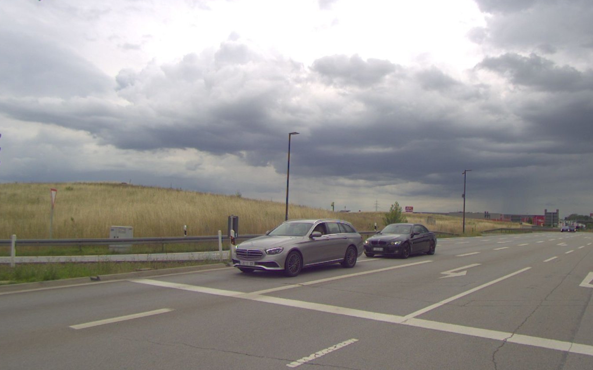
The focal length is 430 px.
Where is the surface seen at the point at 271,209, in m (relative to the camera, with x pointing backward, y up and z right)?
(-36.13, -1.95, -2.09)

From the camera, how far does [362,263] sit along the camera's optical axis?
13.3 meters

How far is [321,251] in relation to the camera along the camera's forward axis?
40.7 ft

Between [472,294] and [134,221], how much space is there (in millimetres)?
23960

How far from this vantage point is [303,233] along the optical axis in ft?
39.3

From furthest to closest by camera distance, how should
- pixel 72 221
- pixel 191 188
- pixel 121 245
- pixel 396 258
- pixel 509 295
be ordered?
pixel 191 188 → pixel 72 221 → pixel 121 245 → pixel 396 258 → pixel 509 295

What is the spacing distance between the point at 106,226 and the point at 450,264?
19.6 m

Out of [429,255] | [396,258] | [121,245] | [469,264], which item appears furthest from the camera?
[121,245]

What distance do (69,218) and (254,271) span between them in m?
21.3

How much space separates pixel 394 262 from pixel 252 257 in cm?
529

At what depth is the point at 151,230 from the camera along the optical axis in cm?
2641

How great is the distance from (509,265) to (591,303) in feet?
20.4

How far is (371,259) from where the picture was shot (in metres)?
14.9

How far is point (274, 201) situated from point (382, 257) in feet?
94.5

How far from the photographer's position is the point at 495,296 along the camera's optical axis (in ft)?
27.0

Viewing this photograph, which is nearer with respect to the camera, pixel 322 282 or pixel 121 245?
pixel 322 282

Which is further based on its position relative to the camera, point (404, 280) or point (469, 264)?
point (469, 264)

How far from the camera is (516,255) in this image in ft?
55.2

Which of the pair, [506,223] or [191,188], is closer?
[191,188]

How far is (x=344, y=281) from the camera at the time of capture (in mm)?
9853

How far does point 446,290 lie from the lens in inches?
346

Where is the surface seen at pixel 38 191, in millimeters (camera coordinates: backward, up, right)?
(-44669, -693, -27150)

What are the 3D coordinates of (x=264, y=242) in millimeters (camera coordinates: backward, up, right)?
(-11106, -1436, -837)
